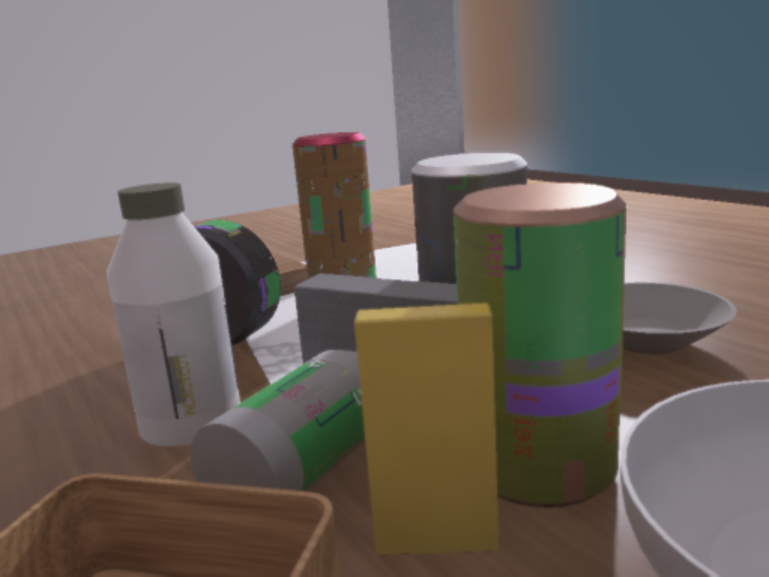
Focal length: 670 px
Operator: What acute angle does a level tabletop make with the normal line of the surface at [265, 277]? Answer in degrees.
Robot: ~10°
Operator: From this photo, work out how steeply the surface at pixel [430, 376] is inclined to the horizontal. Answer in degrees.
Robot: ~90°
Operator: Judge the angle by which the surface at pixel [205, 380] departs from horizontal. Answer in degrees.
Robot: ~90°
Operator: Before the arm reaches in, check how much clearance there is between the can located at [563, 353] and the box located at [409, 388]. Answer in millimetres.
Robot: ~17 mm
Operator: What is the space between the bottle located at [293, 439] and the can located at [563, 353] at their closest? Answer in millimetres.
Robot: ~39 mm
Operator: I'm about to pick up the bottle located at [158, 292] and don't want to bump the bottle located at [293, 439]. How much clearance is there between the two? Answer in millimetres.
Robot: ~41 mm
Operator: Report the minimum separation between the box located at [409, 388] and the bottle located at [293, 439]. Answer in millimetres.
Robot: ~30 mm
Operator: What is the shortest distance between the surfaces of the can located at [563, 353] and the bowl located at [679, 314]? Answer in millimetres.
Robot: ~82 mm
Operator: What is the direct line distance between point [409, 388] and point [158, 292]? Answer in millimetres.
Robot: ~149 mm
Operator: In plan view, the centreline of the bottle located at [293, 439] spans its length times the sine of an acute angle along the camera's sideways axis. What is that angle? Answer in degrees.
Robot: ~32°
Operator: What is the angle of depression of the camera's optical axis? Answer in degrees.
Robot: ~17°
